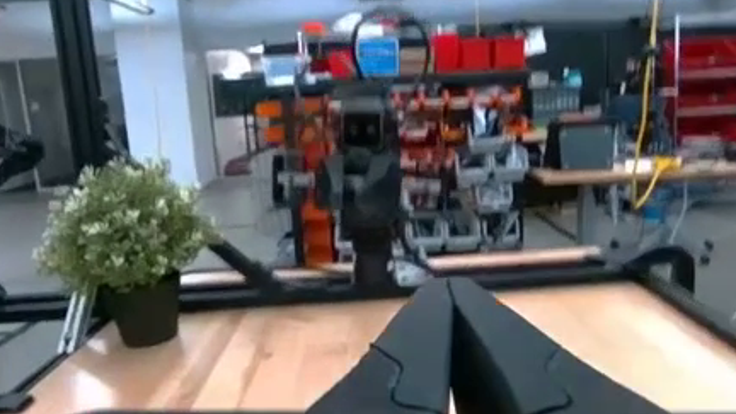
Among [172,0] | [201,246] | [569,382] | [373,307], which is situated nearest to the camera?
[569,382]

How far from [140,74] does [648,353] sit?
16.282 feet

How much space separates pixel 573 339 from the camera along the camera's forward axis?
23.27 inches

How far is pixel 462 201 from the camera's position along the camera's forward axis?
241.7 cm

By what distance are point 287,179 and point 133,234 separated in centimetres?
17.1

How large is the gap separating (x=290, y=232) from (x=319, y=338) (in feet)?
7.766

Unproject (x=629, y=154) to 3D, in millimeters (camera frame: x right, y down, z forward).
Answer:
(1242, -251, 2548)

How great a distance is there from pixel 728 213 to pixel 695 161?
7.756ft

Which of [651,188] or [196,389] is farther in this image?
[651,188]

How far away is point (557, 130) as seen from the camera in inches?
89.84

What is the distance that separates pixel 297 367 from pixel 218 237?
0.624ft

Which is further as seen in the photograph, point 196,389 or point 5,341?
point 5,341

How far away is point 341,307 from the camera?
739 millimetres

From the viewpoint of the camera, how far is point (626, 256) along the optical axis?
2.563 feet

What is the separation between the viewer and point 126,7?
4.703 m

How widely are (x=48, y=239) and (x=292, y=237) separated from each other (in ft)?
7.772

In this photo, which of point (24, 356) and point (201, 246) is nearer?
point (201, 246)

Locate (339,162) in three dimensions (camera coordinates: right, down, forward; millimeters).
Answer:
(-28, -46, 567)

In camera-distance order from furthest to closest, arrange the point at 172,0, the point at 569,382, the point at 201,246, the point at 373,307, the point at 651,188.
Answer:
the point at 172,0, the point at 651,188, the point at 373,307, the point at 201,246, the point at 569,382

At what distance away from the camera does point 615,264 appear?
2.494 feet

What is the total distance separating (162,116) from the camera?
4.832m

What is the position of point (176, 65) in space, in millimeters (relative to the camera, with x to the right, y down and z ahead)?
(-1644, -1219, 4785)

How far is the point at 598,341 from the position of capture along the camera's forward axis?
58.2 cm
